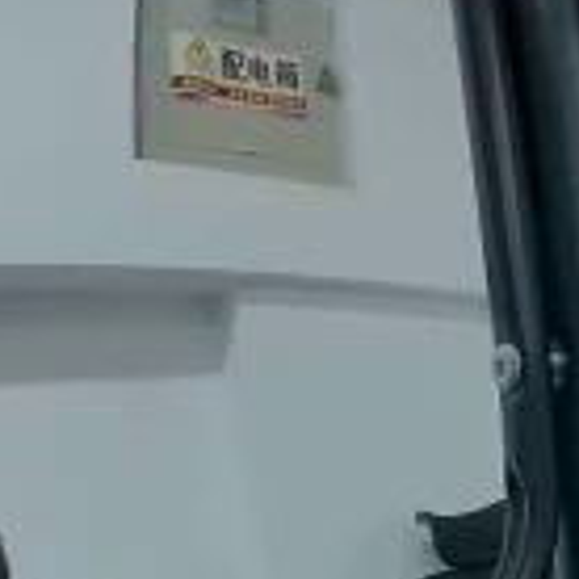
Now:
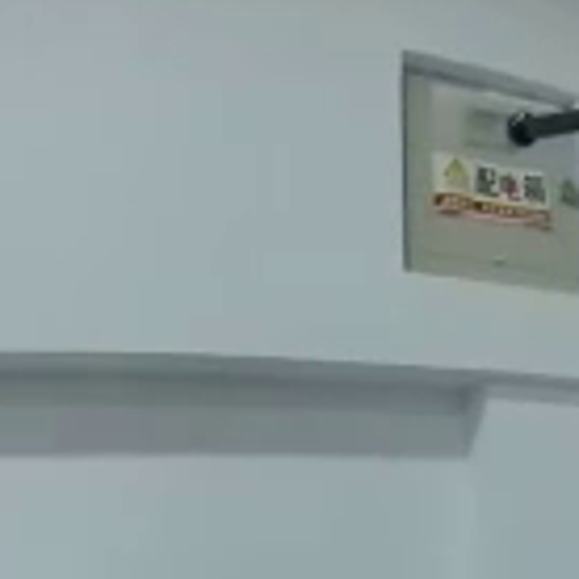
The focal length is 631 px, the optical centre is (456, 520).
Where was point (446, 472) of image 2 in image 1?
[197, 386]
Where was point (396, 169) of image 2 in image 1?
[130, 47]
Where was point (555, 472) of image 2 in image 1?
[320, 381]
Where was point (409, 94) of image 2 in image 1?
out of view
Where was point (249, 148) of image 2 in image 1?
out of view
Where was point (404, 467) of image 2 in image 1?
[149, 387]
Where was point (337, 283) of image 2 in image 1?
[57, 174]
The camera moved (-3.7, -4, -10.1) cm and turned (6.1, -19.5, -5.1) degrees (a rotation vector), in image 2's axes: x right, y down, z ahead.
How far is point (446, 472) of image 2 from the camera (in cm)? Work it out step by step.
In image 1: (197, 386)
Lens distortion: too large to triangulate
Estimated depth ≈ 134.4 cm
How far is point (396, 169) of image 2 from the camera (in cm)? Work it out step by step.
In image 1: (130, 47)
Lens distortion: too large to triangulate
Estimated depth ≈ 121.2 cm
